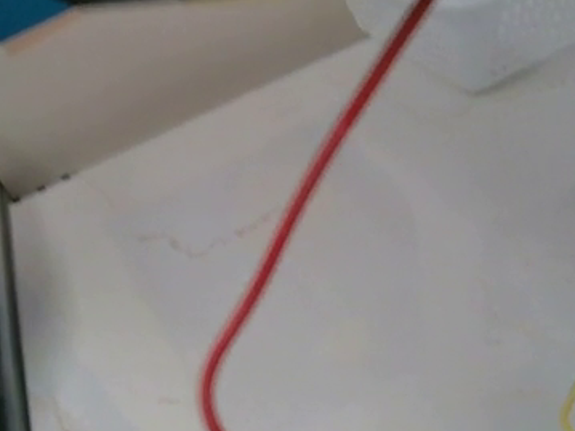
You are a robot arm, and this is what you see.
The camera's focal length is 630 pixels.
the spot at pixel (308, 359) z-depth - 393 mm
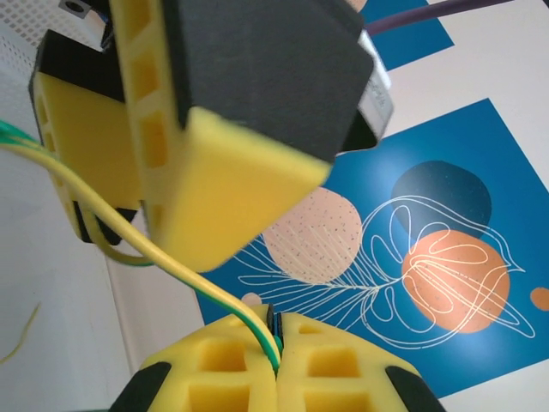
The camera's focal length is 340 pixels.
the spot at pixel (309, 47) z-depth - 67 mm
